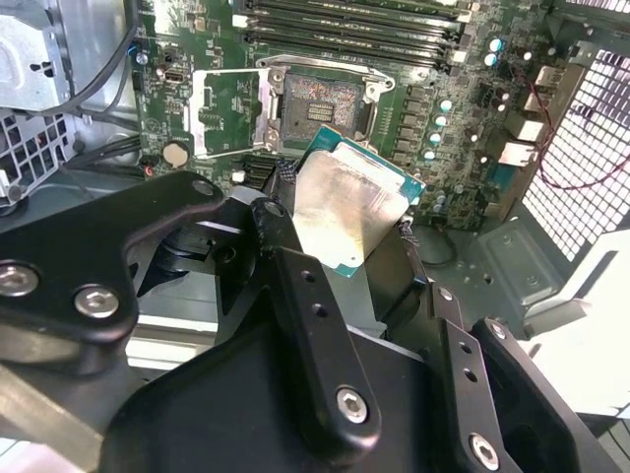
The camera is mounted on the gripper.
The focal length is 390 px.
(1) Report the depth value at the surface at (397,58).
Solution: 27.7 cm.
(2) What's the depth to the surface at (594,135)?
Solution: 23.5 cm.
(3) Which is closest to the camera between the surface at (363,360) and the surface at (172,35)?
Solution: The surface at (363,360).
(4) The surface at (317,115) is how far from the camera?
Solution: 30.1 cm.
(5) depth check: the surface at (283,42) beyond the surface at (444,301)? (Y/N)
Solution: Y.
